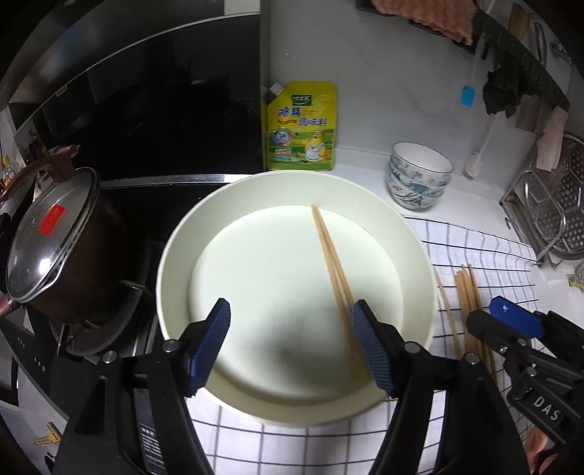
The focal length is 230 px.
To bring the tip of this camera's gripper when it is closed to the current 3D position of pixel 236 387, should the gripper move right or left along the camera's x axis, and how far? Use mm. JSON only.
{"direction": "left", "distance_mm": 54}

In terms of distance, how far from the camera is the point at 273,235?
296mm

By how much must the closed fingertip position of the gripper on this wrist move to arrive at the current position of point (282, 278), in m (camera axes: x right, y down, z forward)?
(-0.010, 0.004, 0.130)

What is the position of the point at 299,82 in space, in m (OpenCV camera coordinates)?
(0.014, -0.283, 0.314)

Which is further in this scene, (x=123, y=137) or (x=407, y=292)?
(x=123, y=137)

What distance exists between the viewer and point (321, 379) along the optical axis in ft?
0.635

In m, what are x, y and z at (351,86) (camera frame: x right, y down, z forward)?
(0.105, -0.280, 0.311)

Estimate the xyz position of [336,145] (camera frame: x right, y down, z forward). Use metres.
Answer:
(0.090, -0.201, 0.414)

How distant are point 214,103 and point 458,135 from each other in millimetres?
484

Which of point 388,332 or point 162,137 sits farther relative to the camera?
point 162,137

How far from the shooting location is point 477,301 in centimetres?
26.3

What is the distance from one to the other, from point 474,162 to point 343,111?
0.335 m

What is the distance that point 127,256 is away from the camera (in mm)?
232

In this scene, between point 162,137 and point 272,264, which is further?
point 162,137

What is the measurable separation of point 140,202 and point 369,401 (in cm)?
47.4

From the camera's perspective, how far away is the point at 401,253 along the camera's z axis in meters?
0.260

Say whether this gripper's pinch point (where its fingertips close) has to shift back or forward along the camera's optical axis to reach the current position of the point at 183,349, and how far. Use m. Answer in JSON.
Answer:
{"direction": "back", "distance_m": 0.059}

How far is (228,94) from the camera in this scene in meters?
0.267

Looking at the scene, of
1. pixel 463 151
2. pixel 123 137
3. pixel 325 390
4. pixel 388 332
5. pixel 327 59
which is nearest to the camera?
pixel 388 332

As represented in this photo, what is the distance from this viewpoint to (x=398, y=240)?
0.260 metres

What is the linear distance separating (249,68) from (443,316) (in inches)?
17.53

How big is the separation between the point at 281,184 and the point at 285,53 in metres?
0.238

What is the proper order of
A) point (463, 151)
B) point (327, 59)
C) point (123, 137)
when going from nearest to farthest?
1. point (327, 59)
2. point (123, 137)
3. point (463, 151)

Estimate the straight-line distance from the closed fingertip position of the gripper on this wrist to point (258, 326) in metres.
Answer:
0.114

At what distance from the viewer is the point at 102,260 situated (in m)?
0.176

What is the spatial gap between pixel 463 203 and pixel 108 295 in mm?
677

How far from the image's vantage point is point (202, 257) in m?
0.269
